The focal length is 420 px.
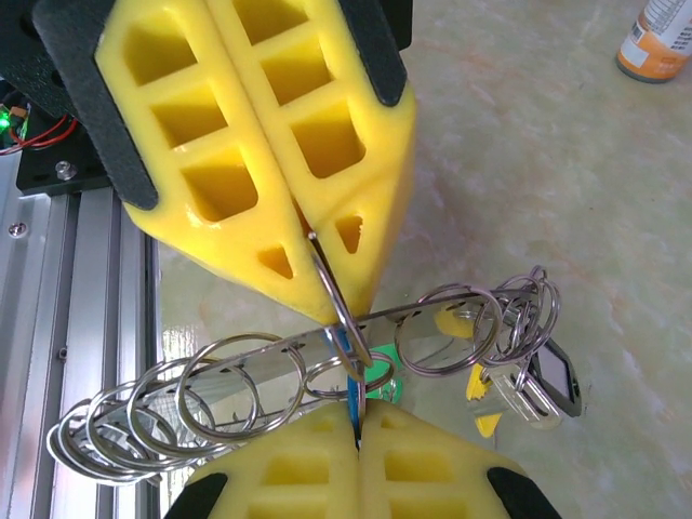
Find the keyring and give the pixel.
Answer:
[98, 440]

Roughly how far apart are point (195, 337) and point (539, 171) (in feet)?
0.86

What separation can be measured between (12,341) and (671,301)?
1.295 feet

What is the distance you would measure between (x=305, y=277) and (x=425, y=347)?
184 mm

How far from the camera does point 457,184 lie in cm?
30.3

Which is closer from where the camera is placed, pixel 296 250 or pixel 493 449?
pixel 296 250

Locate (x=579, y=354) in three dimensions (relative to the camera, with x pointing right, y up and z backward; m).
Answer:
(0.131, -0.054, -0.239)

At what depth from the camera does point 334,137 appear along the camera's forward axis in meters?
0.07

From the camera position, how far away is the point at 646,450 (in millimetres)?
213

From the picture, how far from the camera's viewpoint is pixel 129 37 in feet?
0.22

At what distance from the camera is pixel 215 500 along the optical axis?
0.06m

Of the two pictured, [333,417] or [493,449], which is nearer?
[333,417]

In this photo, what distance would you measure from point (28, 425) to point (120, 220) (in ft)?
0.44

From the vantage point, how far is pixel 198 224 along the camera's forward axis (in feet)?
0.22

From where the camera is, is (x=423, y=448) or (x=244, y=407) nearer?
(x=423, y=448)

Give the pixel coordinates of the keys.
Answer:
[481,387]

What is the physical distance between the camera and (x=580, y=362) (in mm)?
236

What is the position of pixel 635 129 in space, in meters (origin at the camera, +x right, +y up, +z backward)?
(0.229, 0.105, -0.333)

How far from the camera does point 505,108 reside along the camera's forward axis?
1.131ft
